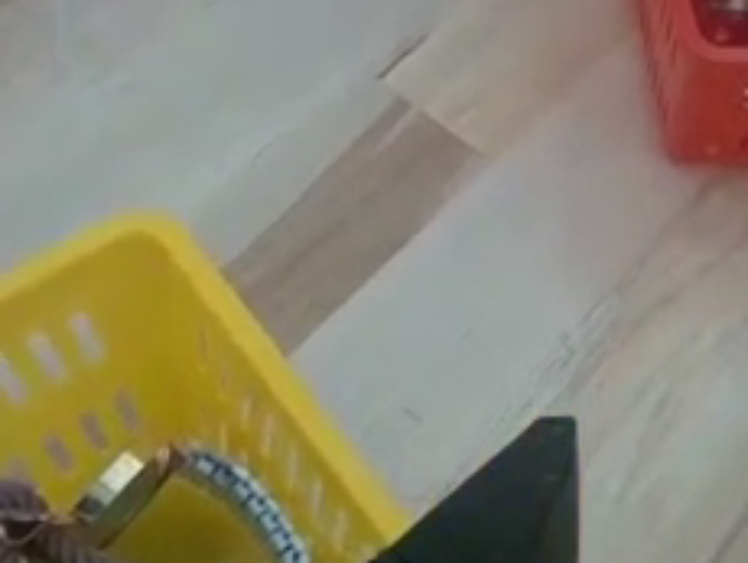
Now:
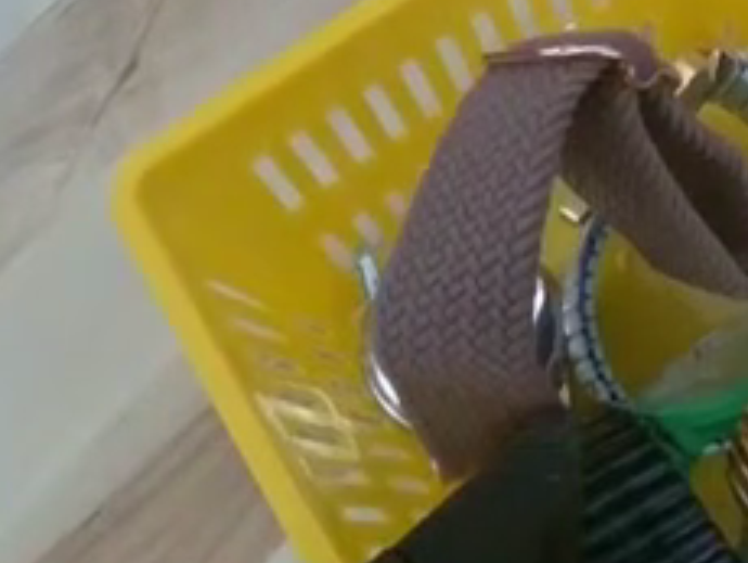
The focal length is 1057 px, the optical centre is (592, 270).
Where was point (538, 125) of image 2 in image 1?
out of view
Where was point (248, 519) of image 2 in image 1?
out of view
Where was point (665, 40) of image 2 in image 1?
[142, 408]
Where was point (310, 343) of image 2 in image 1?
out of view
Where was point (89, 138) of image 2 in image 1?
out of view
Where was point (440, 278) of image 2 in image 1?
out of view
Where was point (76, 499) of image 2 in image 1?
out of view
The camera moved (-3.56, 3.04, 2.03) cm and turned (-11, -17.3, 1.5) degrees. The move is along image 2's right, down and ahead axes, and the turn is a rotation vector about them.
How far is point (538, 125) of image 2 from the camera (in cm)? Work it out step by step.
Match in image 1: out of view, so can't triangulate
Depth ≈ 13.1 cm
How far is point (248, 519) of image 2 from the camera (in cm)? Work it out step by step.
Match in image 1: out of view, so can't triangulate
Depth ≈ 19.6 cm
